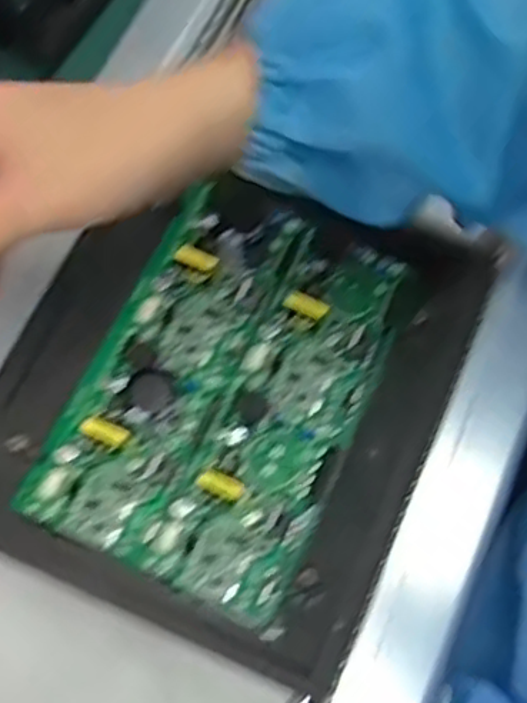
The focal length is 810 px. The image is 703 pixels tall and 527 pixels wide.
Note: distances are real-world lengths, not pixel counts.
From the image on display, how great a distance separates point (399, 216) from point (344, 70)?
0.08 metres

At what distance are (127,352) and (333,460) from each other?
0.431 feet

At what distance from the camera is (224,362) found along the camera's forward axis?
0.47 m

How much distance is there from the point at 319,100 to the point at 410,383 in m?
0.21

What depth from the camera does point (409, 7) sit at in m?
0.30

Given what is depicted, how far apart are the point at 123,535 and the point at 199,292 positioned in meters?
0.14

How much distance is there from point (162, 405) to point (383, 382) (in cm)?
12.9

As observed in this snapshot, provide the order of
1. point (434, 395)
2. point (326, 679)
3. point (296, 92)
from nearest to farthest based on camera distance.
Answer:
1. point (296, 92)
2. point (326, 679)
3. point (434, 395)

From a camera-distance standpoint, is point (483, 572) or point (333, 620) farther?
point (483, 572)

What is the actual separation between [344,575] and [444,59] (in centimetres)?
26.3

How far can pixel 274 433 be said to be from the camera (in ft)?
1.50

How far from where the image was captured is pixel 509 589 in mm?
439

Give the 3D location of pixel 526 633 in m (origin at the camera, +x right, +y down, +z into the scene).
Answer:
(0.133, 0.142, 0.404)

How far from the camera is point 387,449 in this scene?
1.497 ft

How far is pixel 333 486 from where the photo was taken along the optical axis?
0.45m

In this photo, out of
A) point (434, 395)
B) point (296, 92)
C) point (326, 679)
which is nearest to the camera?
point (296, 92)

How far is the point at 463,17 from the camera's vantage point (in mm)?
312

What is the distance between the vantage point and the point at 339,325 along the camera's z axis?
0.47 m

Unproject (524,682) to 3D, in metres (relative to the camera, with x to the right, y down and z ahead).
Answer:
(0.126, 0.159, 0.385)

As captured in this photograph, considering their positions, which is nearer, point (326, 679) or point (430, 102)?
point (430, 102)

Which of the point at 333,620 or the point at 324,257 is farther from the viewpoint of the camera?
the point at 324,257

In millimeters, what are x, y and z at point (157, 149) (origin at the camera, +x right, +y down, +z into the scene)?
(-42, -81, 328)

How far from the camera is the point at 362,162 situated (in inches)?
12.70
